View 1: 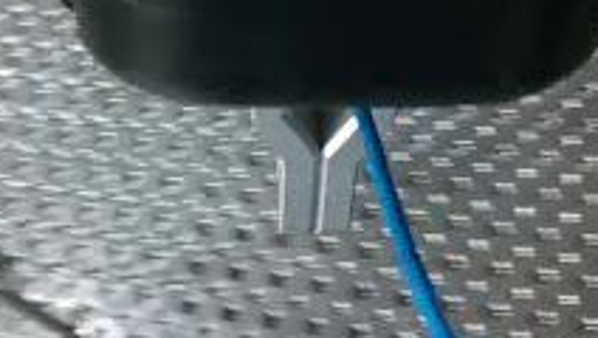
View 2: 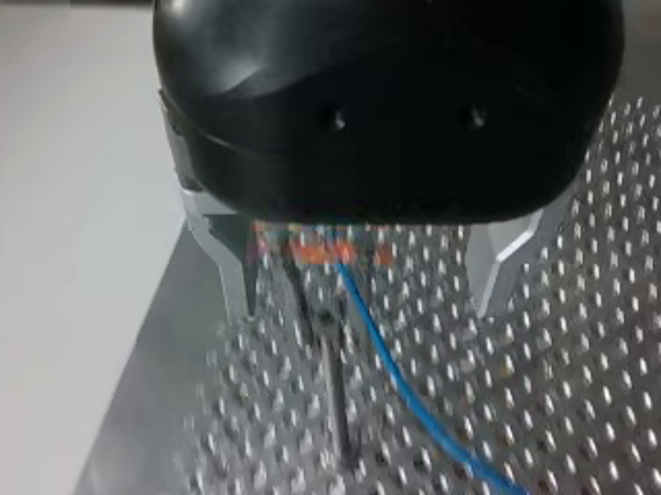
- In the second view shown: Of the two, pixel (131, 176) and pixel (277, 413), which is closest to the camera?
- Pixel (277, 413)
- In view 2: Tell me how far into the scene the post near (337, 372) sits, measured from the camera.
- 265 millimetres
